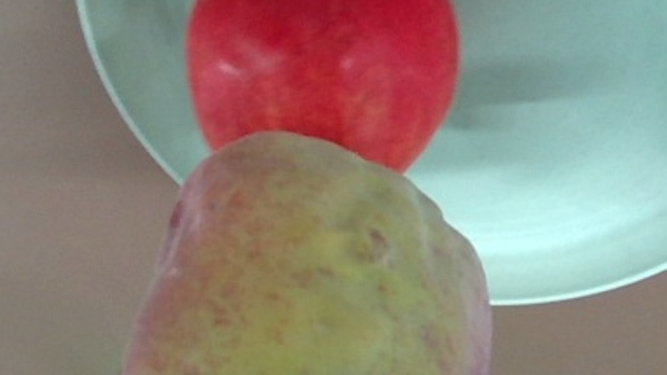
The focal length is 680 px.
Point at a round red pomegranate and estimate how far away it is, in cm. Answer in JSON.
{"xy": [323, 30], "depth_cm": 16.8}
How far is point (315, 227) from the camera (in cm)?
10.8
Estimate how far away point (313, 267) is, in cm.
10.4
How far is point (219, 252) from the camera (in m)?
0.107
